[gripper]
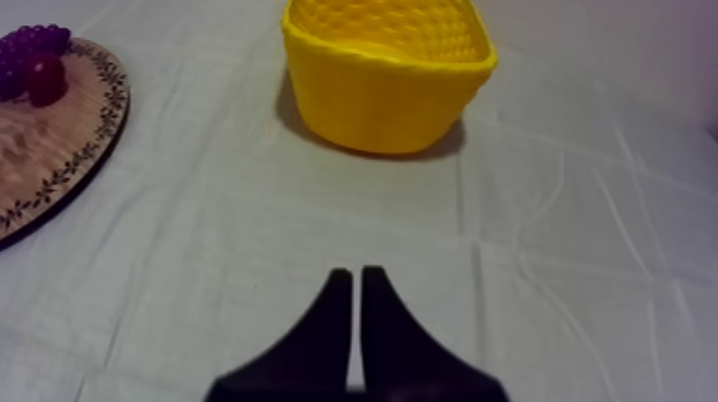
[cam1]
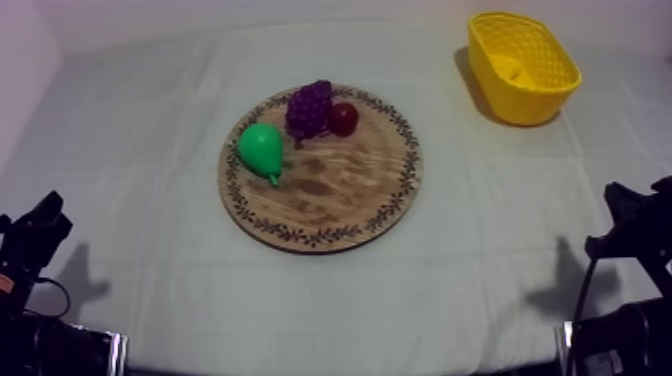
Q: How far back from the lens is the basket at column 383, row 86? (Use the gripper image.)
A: about 32.5 centimeters
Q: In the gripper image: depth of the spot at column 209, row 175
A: about 34.2 centimeters
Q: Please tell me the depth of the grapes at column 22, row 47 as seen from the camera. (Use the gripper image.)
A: about 33.7 centimeters
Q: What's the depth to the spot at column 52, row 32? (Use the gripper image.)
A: about 36.8 centimeters
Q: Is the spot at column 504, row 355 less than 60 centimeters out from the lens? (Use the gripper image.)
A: yes
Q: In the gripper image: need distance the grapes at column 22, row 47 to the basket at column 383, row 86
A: about 36.5 centimeters
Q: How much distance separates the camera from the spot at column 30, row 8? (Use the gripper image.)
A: about 46.8 centimeters
